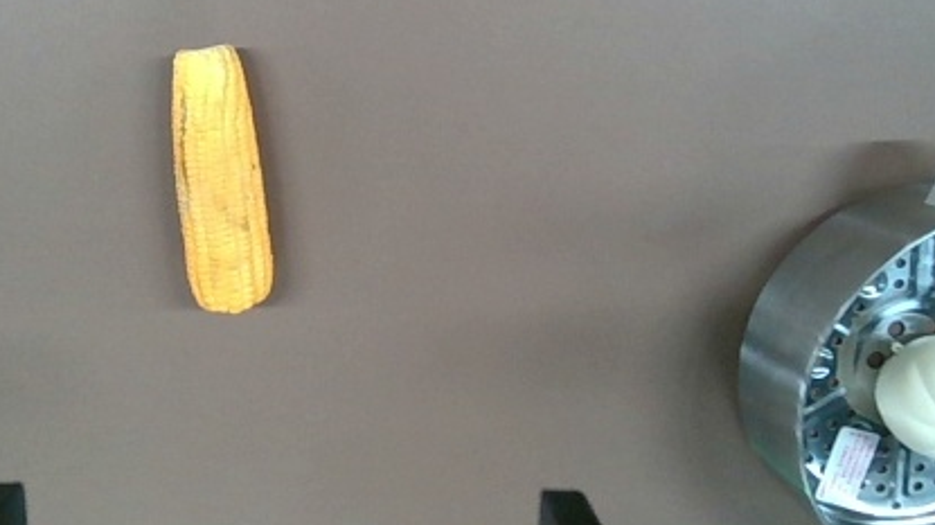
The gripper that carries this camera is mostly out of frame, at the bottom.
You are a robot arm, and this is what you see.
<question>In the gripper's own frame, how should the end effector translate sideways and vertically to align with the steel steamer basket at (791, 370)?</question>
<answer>26.6 cm to the right, 7.9 cm down</answer>
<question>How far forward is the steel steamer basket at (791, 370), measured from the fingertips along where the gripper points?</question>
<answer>31.9 cm</answer>
